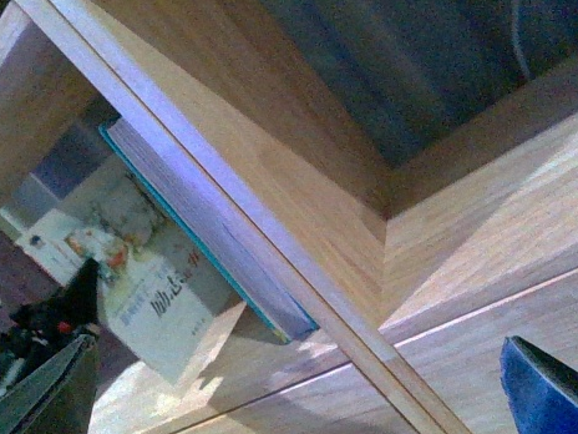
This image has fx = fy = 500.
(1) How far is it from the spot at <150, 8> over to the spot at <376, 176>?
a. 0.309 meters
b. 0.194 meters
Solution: a. 0.309 meters
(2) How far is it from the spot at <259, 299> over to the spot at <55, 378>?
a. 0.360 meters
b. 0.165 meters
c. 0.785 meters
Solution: a. 0.360 meters
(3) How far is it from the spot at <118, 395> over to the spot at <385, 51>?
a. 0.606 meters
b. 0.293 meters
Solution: a. 0.606 meters
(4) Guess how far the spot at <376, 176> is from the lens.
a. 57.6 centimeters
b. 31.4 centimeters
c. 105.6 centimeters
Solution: a. 57.6 centimeters
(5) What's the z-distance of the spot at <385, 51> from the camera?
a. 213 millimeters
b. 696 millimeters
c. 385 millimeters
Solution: b. 696 millimeters
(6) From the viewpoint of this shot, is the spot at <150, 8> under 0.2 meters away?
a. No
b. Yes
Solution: a. No
